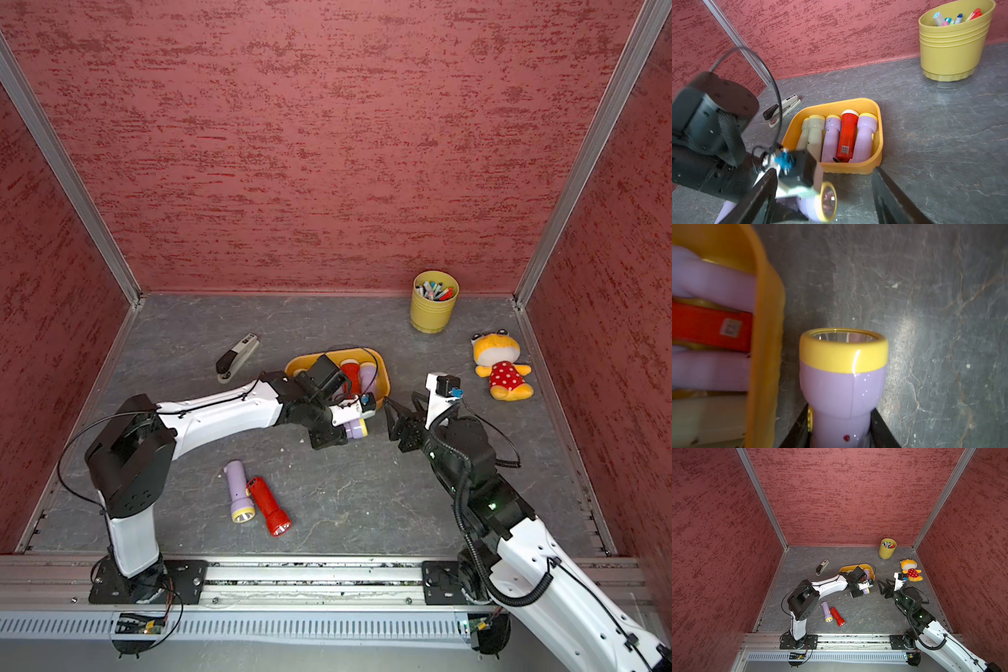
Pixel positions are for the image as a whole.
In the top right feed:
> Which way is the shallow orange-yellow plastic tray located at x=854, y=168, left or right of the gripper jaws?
right
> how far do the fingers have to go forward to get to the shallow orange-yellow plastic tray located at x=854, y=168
about 110 mm
